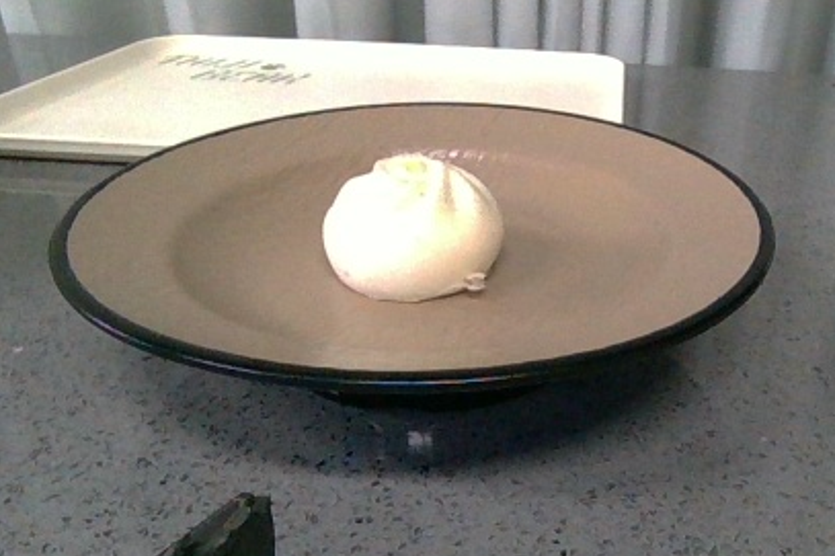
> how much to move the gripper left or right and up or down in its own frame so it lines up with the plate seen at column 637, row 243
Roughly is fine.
0.03 m right; 0.05 m down.
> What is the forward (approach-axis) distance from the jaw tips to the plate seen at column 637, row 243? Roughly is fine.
0.19 m.
